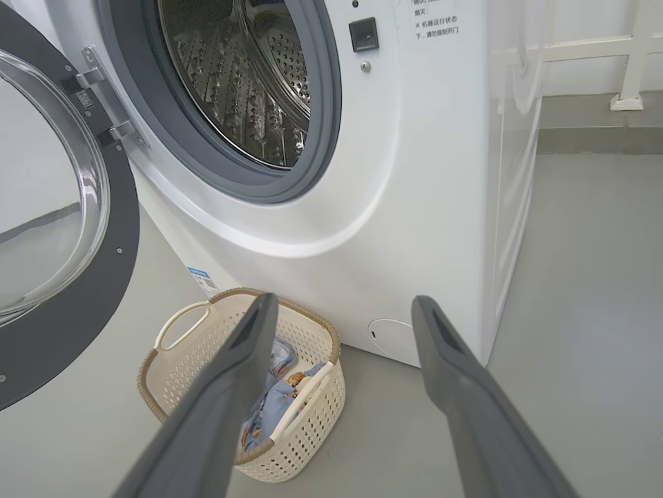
Q1. white railing visible? Write 1 for yes and 0 for no.
A1. 1

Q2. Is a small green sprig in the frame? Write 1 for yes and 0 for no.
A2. 0

